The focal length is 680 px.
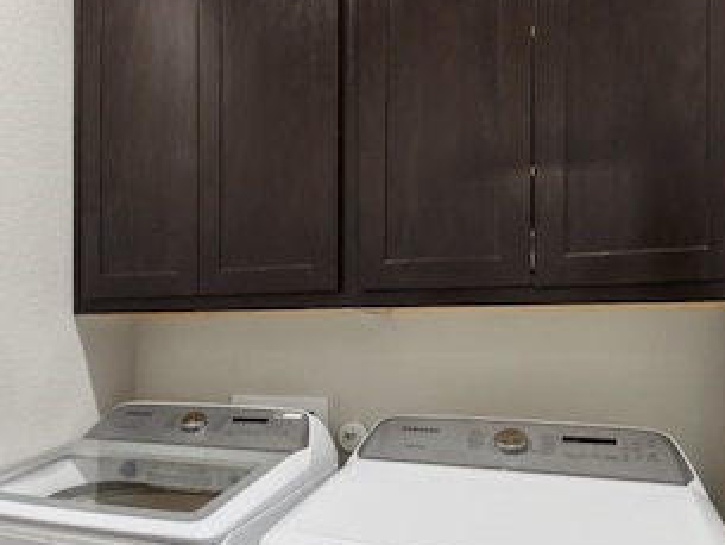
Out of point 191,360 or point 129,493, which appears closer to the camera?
point 129,493

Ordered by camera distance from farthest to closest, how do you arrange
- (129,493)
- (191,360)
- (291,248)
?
(191,360)
(291,248)
(129,493)

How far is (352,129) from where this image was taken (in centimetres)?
169

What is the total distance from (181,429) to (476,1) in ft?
4.08

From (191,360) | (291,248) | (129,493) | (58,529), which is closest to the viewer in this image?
(58,529)

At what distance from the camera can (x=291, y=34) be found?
5.66ft

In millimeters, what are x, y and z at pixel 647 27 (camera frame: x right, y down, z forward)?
(533, -463, 1544)

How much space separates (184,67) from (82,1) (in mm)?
405

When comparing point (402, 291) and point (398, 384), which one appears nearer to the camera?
point (402, 291)

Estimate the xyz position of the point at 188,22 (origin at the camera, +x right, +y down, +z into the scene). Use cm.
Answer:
(-46, -64, 181)

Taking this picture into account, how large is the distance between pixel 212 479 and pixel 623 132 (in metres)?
1.12

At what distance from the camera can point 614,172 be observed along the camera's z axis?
5.02 ft

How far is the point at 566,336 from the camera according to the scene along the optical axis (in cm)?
186

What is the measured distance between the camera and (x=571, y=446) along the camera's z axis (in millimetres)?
1614

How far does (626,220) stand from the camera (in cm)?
152

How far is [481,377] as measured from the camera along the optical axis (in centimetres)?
189

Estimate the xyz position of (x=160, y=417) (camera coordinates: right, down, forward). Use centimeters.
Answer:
(-57, 41, 182)

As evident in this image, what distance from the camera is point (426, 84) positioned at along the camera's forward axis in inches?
65.1

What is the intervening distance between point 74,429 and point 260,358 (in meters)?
0.59

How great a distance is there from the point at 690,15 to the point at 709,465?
0.99 m

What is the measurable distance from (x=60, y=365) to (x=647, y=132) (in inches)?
58.2

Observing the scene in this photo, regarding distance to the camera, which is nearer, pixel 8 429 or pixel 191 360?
pixel 8 429

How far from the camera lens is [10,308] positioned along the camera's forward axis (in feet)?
5.12
